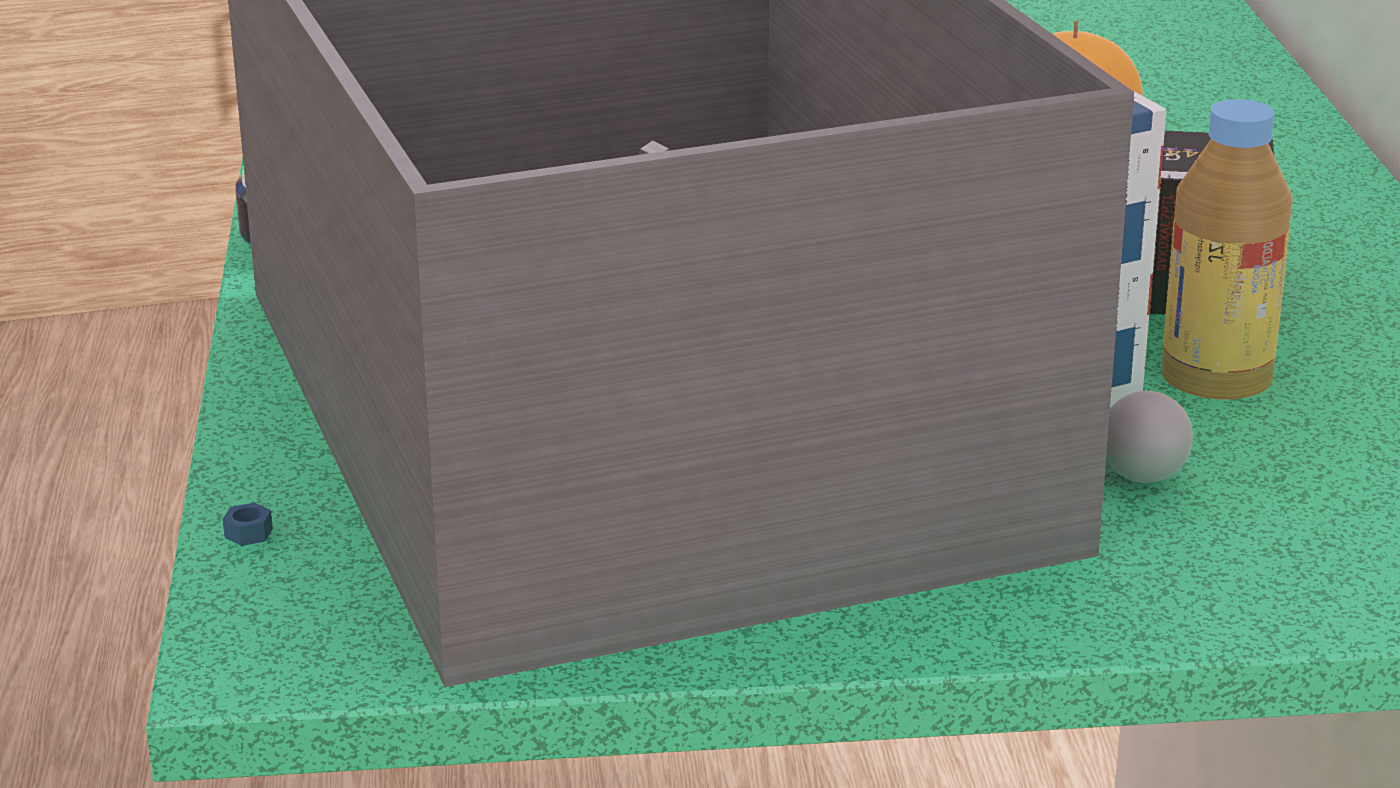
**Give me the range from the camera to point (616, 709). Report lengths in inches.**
41.7 inches

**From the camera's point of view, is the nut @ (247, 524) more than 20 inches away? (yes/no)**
yes

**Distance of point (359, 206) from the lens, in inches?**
42.1 inches

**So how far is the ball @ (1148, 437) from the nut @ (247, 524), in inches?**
16.2 inches

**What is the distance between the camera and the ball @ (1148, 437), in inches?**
46.6 inches

